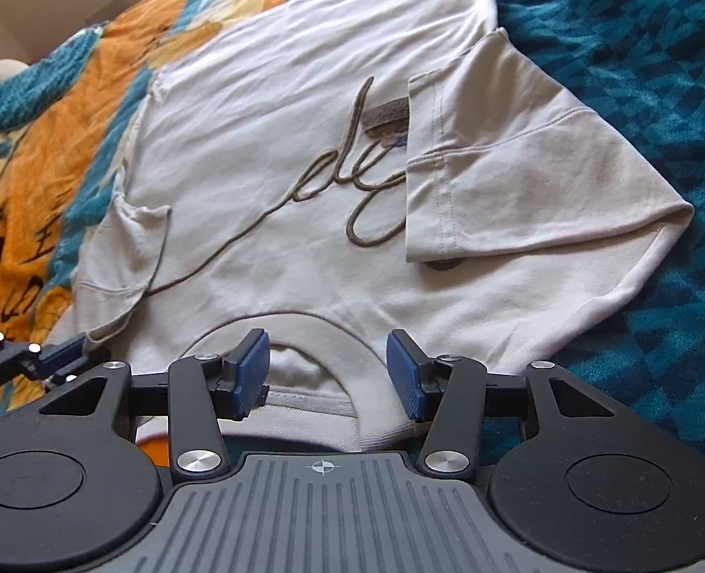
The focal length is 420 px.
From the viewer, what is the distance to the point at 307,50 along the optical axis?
0.368 meters

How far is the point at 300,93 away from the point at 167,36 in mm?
589

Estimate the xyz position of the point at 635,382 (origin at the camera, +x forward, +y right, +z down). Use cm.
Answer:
(12.1, 10.0, 3.6)

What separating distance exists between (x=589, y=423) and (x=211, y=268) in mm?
244

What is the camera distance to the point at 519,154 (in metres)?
0.202

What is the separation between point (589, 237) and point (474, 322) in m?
0.065

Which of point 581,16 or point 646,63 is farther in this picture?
point 581,16

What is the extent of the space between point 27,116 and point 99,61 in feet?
1.146

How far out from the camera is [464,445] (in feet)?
0.214

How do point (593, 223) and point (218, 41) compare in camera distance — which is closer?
point (593, 223)

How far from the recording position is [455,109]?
0.761 feet

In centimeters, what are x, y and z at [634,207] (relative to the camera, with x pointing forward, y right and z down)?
(15.8, 12.9, -3.2)

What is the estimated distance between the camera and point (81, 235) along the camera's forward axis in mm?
389

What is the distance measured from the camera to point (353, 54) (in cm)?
32.9

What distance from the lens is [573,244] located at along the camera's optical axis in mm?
168

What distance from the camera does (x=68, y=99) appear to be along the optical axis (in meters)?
0.874

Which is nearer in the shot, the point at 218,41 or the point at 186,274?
the point at 186,274
